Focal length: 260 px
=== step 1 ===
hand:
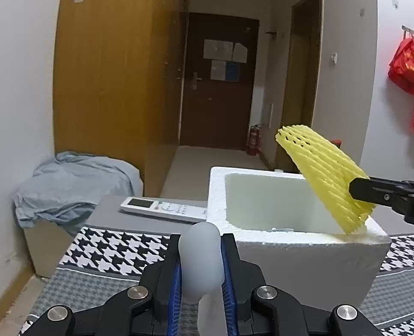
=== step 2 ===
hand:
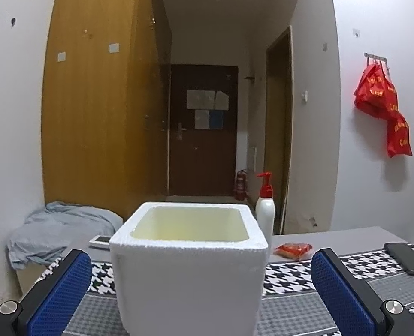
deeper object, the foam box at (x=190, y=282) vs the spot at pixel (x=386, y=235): the spot at pixel (x=386, y=235)
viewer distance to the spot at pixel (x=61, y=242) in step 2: 1.10 metres
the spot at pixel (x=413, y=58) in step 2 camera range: 1.38 metres
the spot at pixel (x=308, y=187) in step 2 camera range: 1.89 metres
